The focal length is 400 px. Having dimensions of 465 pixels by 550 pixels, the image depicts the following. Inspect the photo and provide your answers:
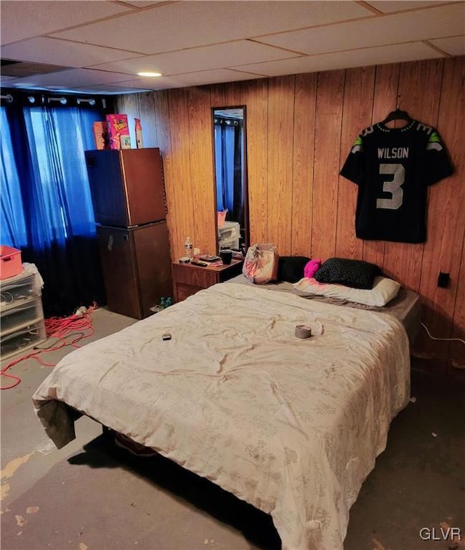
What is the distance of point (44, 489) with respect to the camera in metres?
2.12

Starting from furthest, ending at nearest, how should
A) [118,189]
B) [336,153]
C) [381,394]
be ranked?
[118,189] → [336,153] → [381,394]

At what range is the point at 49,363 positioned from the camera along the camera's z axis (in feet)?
11.0

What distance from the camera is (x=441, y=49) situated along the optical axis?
2.26m

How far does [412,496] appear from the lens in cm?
200

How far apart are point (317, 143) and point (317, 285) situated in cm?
114

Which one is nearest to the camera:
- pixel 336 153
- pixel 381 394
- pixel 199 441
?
pixel 199 441

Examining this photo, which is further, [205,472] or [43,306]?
[43,306]

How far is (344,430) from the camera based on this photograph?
1668 millimetres

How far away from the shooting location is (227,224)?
12.6ft

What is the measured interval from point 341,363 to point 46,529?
163 cm

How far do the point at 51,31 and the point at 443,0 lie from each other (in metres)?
1.54

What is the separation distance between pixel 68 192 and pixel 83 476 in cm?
289

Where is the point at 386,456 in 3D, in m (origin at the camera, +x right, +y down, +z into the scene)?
(0.87, 1.03, 2.26)

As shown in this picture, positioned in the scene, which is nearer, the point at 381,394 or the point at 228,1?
the point at 228,1

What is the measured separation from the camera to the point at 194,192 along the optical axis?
157 inches

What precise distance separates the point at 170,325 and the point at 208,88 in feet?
7.48

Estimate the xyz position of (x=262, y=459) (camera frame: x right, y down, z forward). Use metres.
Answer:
(0.12, 0.71, 1.52)

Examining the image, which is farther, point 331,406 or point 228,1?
point 331,406

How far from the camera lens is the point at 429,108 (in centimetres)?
267

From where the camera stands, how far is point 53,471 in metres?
2.24

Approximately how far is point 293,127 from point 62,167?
2.36 metres

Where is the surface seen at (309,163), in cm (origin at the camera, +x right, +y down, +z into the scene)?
(62, -91, 323)
